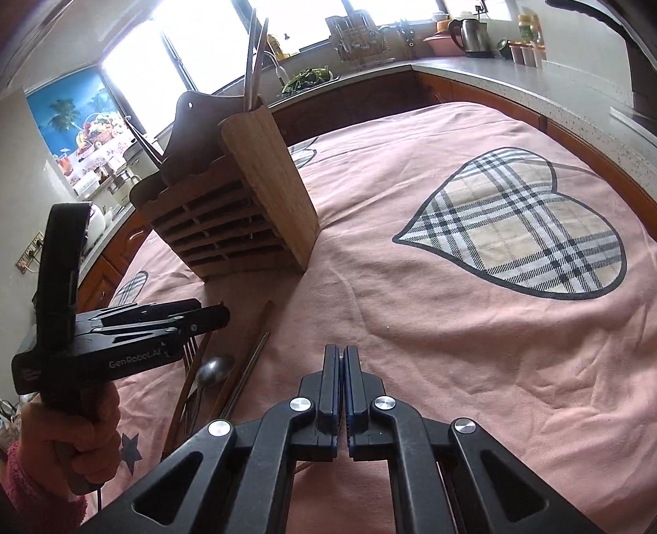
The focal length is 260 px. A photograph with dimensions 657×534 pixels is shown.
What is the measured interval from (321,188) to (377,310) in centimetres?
19.9

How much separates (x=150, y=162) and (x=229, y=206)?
1694 mm

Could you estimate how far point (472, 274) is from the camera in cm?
15.5

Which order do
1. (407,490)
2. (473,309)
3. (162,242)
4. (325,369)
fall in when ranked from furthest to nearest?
1. (162,242)
2. (473,309)
3. (325,369)
4. (407,490)

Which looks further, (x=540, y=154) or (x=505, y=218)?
(x=540, y=154)

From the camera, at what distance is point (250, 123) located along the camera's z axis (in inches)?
6.39

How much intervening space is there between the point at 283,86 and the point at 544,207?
1.684 metres

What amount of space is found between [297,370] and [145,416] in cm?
17.1

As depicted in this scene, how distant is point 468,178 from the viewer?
0.223m

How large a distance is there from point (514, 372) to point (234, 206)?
0.700 feet

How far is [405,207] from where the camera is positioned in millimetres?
231

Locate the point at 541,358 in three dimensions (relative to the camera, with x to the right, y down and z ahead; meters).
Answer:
(0.114, 0.047, 0.098)

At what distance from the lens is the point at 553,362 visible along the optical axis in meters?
0.093

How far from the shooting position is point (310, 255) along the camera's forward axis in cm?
23.5

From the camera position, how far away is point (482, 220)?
18.1cm

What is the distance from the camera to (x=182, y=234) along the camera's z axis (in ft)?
0.729

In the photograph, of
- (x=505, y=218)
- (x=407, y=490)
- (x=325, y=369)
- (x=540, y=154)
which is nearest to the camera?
(x=407, y=490)

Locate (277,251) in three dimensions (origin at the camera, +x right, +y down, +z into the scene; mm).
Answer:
(-42, -13, 214)

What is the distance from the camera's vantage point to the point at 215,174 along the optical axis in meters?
0.163

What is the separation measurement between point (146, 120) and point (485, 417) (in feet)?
9.079

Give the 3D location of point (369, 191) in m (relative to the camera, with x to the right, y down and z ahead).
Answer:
(0.044, -0.081, 0.270)

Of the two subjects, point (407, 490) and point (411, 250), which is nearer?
point (407, 490)
